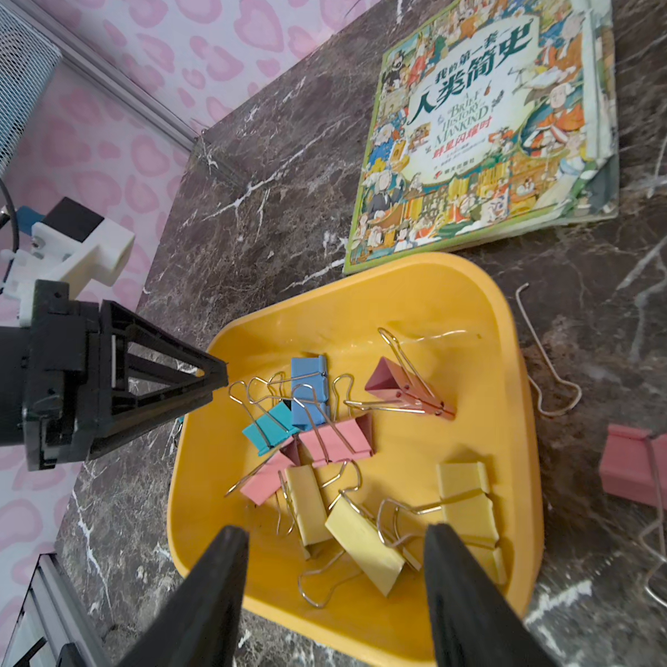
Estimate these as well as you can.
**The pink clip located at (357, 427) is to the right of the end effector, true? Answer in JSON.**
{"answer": true}

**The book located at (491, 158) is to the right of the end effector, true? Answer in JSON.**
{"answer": true}

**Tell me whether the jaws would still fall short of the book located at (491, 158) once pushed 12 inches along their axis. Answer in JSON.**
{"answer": false}

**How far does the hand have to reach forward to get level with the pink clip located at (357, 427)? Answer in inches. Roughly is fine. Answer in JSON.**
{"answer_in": 5}

